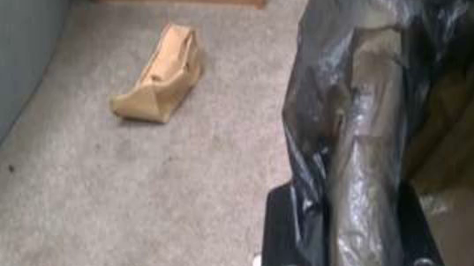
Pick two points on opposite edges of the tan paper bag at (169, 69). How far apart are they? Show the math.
Physical size ≈ 17.0 cm
Opposite edges: (133, 118), (195, 35)
Size in pixels = √((195 - 133)² + (118 - 35)²) = 104 px
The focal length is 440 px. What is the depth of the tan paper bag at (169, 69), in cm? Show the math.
Depth = focal length · physical size / size in pixels = 440 · 17.0 / 104 = 71.9 cm
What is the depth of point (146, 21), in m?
0.941
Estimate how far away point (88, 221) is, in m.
0.579
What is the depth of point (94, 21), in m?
0.928
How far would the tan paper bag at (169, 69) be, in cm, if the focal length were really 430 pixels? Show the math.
Depth = focal length · physical size / size in pixels = 430 · 17.0 / 104 = 70.3 cm
